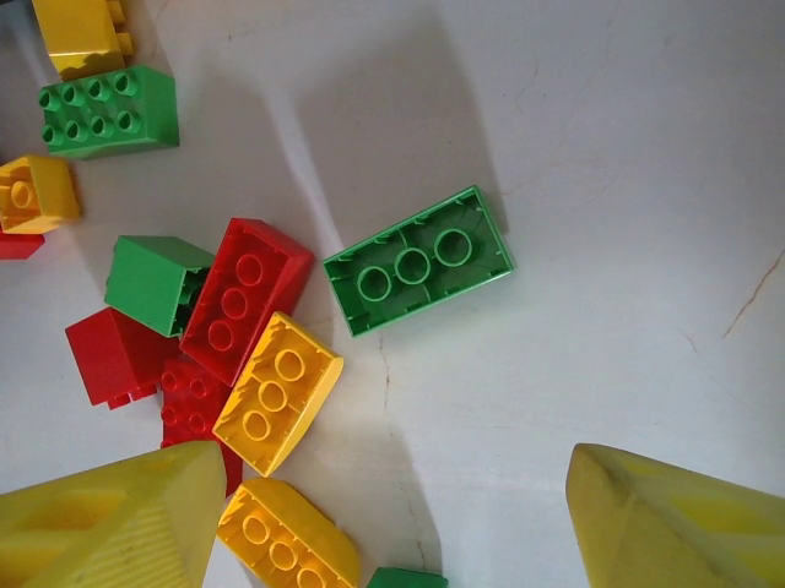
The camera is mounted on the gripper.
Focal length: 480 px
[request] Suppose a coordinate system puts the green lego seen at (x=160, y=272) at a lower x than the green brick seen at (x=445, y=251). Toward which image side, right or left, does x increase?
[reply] Right.
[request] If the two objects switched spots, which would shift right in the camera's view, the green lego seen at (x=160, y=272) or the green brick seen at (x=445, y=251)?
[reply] The green lego.
